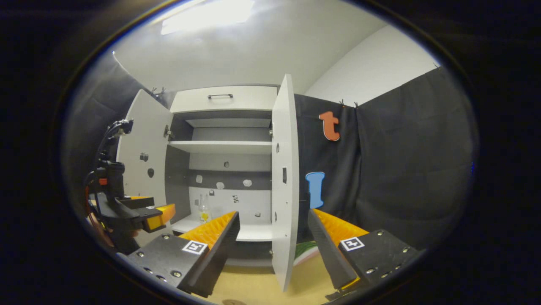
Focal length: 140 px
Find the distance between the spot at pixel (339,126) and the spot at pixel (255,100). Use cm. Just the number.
81.1

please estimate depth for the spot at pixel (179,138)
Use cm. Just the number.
56.7

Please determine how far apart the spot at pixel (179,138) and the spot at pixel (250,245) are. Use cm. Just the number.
85.9

